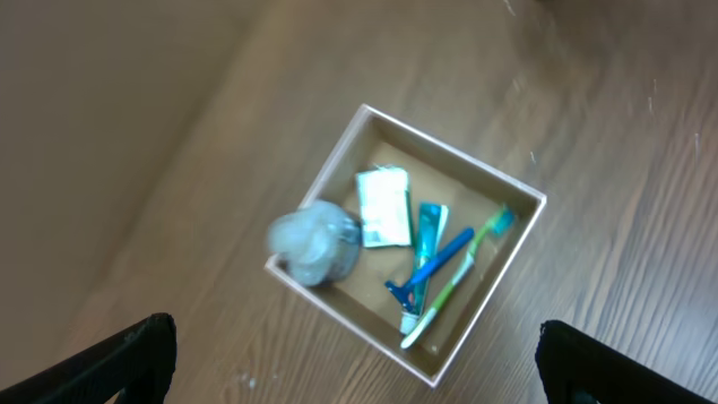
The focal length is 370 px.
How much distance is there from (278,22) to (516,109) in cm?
34.6

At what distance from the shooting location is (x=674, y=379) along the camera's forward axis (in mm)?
348

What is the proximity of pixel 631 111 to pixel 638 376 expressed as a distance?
43.4cm

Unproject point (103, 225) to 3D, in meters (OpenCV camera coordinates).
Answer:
(-0.339, 0.032, 0.484)

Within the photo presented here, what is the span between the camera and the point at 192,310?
47.8 cm

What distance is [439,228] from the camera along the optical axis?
0.413m

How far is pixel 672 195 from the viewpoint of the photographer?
374 mm

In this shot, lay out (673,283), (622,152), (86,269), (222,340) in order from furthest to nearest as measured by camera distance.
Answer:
(86,269)
(222,340)
(622,152)
(673,283)

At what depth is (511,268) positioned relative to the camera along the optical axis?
39.8cm

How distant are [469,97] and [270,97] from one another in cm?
26.3

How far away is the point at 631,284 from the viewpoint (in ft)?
1.214

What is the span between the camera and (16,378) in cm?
49.0

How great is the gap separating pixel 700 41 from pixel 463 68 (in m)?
0.248

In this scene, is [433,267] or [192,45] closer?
[433,267]

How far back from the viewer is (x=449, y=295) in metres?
0.407

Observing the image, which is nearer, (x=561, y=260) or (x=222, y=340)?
(x=561, y=260)

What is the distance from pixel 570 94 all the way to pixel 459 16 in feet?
0.545

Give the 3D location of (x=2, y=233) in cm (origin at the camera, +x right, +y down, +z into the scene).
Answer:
(-37.1, 3.3, 38.1)

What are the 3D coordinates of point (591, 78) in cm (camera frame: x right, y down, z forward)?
(26.4, -14.0, 41.1)

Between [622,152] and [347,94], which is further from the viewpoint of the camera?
[347,94]

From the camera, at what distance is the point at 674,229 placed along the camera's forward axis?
369 mm

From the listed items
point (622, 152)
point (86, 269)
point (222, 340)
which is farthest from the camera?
point (86, 269)

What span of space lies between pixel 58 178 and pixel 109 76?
0.125 meters
